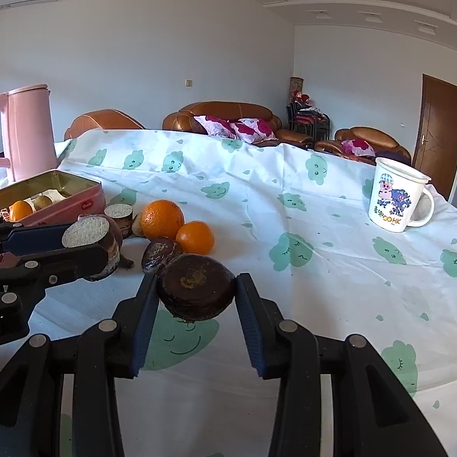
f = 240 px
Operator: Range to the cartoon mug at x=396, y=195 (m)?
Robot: 0.256 metres
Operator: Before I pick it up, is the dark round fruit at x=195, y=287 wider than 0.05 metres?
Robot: no
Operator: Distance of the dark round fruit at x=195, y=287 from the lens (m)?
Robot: 0.106 metres
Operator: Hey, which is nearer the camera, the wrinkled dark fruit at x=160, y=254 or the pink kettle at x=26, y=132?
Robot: the wrinkled dark fruit
